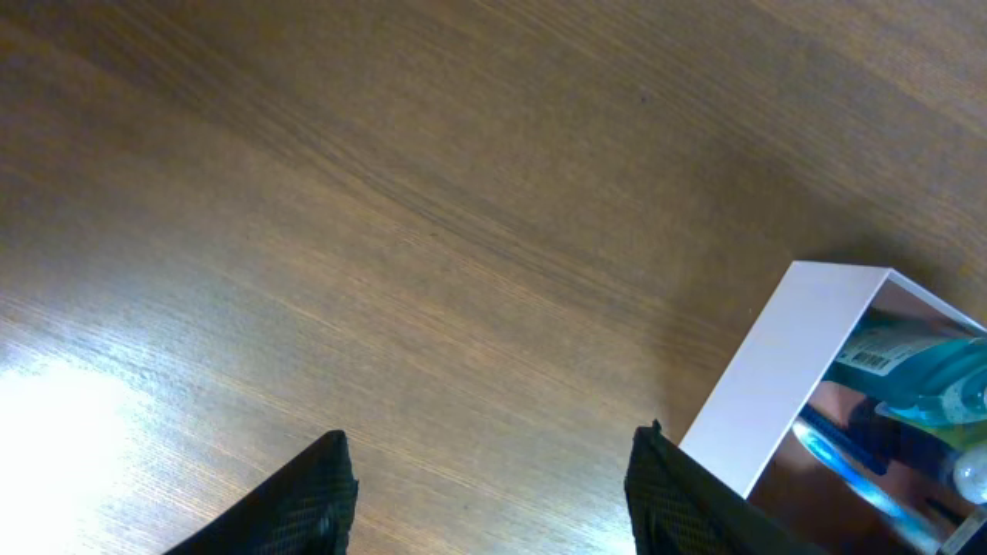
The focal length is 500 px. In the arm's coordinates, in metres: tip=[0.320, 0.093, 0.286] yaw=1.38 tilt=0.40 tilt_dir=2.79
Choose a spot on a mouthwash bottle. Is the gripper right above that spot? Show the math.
Mouthwash bottle: pixel (906, 363)
Going straight down, the gripper lands at: (468, 299)
Offset right in the picture ≈ 0.275 m
Offset up in the picture ≈ -0.029 m
Picture right, in the arm's axes = (cos(yaw), sin(yaw)) = (cos(1.38), sin(1.38)) = (0.190, 0.982)
Picture up, in the arm's axes = (-sin(yaw), cos(yaw)) = (-0.982, 0.190)
Move = offset right * picture right + offset up * picture up = 0.275 * (0.190, 0.982) + (-0.029) * (-0.982, 0.190) = (0.081, 0.265) m
Target = tip + move = (0.320, 0.093) + (0.081, 0.265) = (0.401, 0.358) m
Distance to move = sqrt(0.081^2 + 0.265^2) = 0.277 m
Lined up (within 0.02 m)? 0.277 >= 0.02, so no
